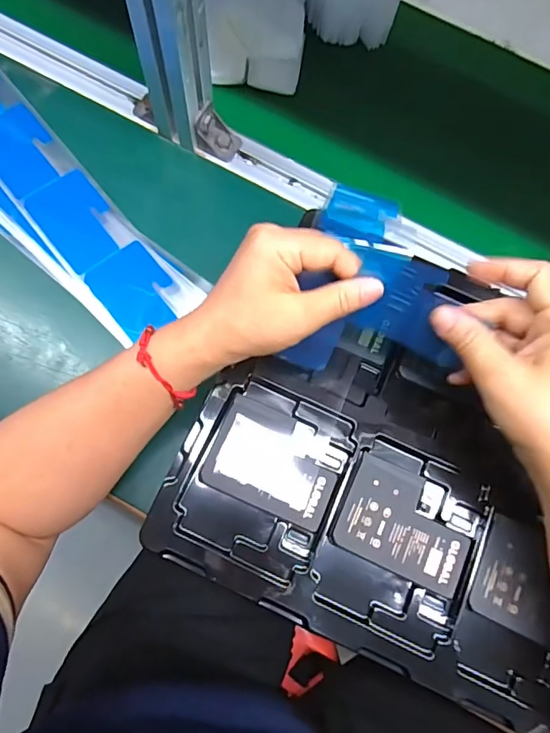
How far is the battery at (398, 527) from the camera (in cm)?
32.8
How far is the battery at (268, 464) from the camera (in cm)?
34.0
